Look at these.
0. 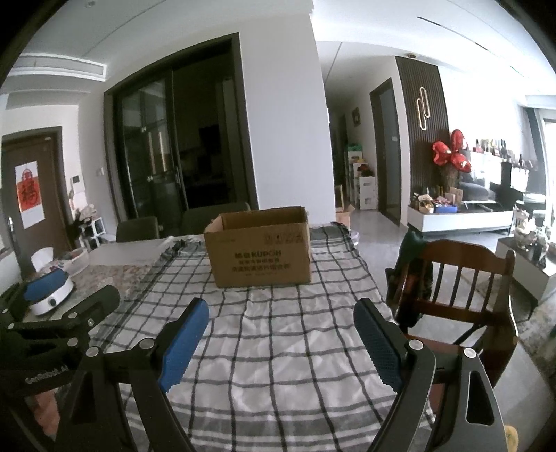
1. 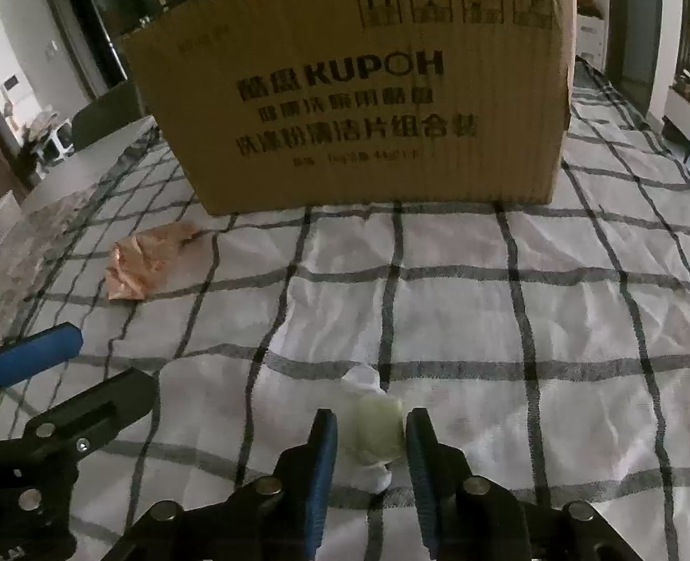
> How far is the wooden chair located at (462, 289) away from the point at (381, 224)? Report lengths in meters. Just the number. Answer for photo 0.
1.68
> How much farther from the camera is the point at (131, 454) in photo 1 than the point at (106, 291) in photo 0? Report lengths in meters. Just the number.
0.03
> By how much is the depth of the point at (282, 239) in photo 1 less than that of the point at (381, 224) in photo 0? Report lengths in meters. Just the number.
2.63
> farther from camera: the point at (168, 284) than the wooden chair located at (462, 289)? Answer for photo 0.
No
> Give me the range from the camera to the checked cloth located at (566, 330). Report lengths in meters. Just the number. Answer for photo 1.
0.13
